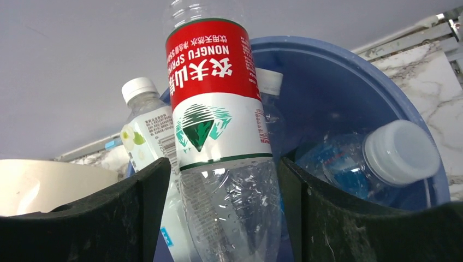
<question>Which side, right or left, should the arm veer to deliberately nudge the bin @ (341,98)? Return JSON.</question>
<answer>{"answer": "right"}</answer>
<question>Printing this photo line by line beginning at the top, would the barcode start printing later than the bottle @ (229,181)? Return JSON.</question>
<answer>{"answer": "no"}</answer>
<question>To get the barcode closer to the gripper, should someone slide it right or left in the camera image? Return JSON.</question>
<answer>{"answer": "right"}</answer>
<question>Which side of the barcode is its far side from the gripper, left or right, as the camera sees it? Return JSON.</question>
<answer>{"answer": "left"}</answer>
